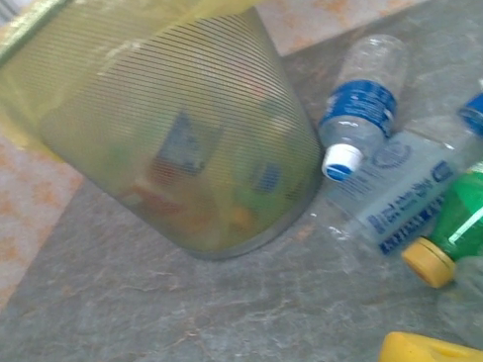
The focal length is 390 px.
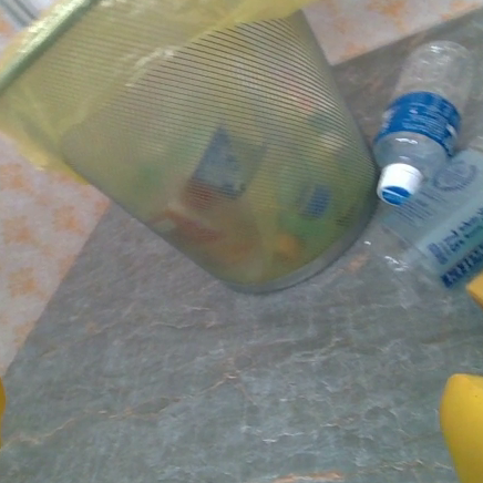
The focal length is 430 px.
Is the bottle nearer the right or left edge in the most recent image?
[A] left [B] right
B
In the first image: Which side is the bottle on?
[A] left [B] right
B
